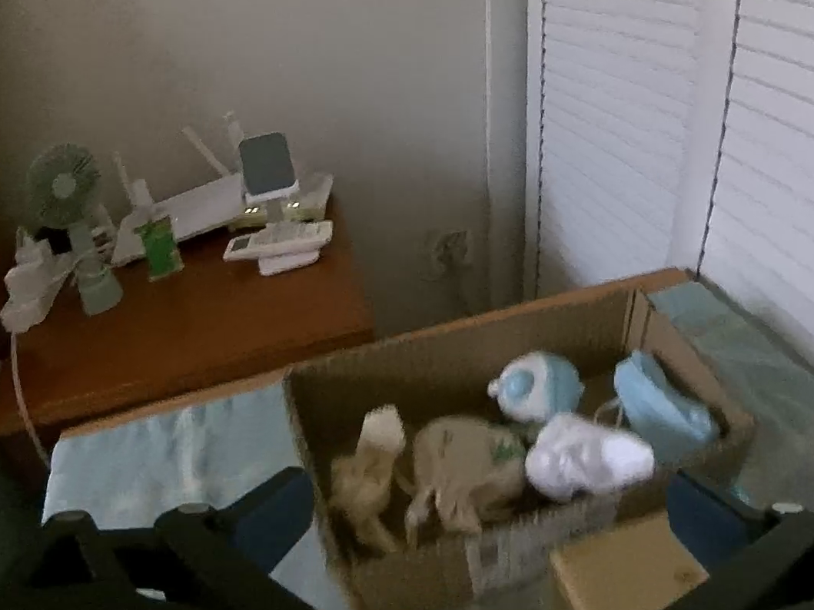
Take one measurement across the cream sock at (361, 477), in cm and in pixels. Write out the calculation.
Physical size ≈ 3.3 cm
Edges: (330, 476), (395, 480)
Size in pixels = √((395 - 330)² + (480 - 476)²) = 65 px
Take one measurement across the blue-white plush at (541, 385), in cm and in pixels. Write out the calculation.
Physical size ≈ 5.1 cm
Edges: (497, 404), (578, 371)
Size in pixels = √((578 - 497)² + (404 - 371)²) = 87 px
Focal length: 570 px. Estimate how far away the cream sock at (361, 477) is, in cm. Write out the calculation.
Distance = focal length × physical size / size in pixels = 570 × 3.3 / 65 = 28.9 cm
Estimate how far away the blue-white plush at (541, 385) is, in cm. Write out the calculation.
Distance = focal length × physical size / size in pixels = 570 × 5.1 / 87 = 33.4 cm
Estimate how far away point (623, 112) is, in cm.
63.1
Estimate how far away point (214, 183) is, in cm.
72.8
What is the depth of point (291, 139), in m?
0.791
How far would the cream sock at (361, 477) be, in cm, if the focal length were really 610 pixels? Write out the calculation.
Distance = focal length × physical size / size in pixels = 610 × 3.3 / 65 = 31.0 cm
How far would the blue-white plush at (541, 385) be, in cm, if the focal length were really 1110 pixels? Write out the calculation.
Distance = focal length × physical size / size in pixels = 1110 × 5.1 / 87 = 65.1 cm
